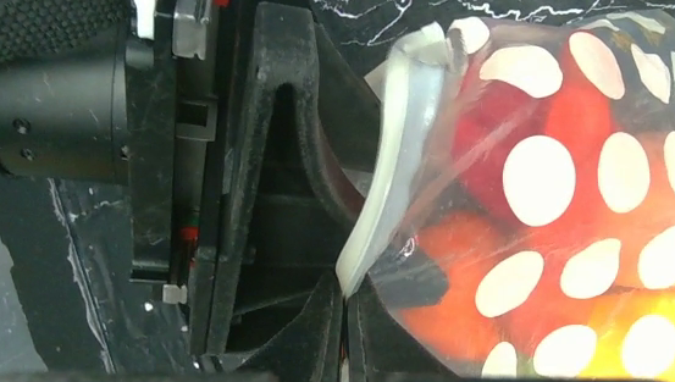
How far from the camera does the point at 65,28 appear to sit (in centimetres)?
12.1

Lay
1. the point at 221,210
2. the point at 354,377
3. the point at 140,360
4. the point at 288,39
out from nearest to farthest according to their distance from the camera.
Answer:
1. the point at 354,377
2. the point at 288,39
3. the point at 221,210
4. the point at 140,360

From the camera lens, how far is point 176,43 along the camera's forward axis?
0.340ft

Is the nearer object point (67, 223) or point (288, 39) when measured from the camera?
point (288, 39)

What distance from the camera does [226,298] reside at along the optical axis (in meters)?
0.133

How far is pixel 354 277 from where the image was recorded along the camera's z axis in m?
0.125

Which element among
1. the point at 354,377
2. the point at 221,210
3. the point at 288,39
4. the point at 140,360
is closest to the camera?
the point at 354,377

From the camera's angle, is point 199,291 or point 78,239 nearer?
point 199,291

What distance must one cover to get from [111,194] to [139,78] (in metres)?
0.287

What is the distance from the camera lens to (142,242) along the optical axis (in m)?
0.138

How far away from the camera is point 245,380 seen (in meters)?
0.036

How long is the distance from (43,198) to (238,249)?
311 mm

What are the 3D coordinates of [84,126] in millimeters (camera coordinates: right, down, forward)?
(-60, -15, 127)

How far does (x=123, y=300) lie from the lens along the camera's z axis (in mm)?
372

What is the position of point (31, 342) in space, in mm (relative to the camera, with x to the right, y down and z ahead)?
(-224, 111, 385)

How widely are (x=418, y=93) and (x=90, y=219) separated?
1.047 feet

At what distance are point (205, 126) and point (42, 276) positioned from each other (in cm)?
31.9

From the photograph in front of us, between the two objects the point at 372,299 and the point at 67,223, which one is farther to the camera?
the point at 67,223

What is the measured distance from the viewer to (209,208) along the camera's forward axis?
129 mm

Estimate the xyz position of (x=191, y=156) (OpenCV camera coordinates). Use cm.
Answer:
(-3.6, -0.8, 13.1)

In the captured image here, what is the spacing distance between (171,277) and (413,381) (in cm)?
12.5

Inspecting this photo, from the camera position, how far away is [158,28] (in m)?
0.100

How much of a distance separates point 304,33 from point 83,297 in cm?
33.7
